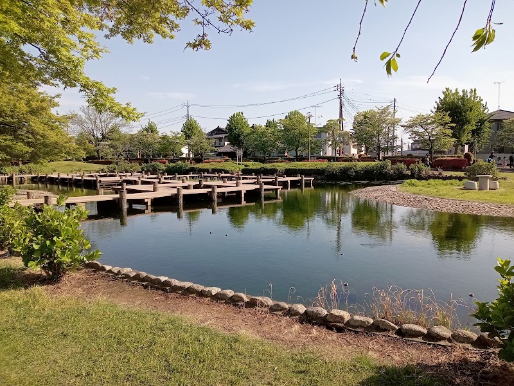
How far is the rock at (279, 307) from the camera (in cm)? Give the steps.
Edges: (269, 307), (289, 306)
Actual size ~ 33.3 cm
Size in pixels = sqrt((289 - 269)**2 + (307 - 306)**2) = 20 px
Focal length ~ 340 px
Depth = focal length * actual size / size in pixels = 340 * 33.3 / 20 = 566.1 cm
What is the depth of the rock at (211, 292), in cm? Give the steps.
Edges: (201, 290), (220, 290)
Actual size ~ 35.4 cm
Size in pixels = 220 - 201 = 19 px
Depth = focal length * actual size / size in pixels = 340 * 35.4 / 19 = 633.5 cm
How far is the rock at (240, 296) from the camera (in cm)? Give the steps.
Edges: (230, 297), (248, 299)
Actual size ~ 33.6 cm
Size in pixels = sqrt((248 - 230)**2 + (299 - 297)**2) = 18 px
Depth = focal length * actual size / size in pixels = 340 * 33.6 / 18 = 634.7 cm
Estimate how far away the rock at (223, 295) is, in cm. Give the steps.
Edges: (214, 296), (233, 294)
Actual size ~ 35.8 cm
Size in pixels = sqrt((233 - 214)**2 + (296 - 294)**2) = 19 px
Depth = focal length * actual size / size in pixels = 340 * 35.8 / 19 = 640.6 cm
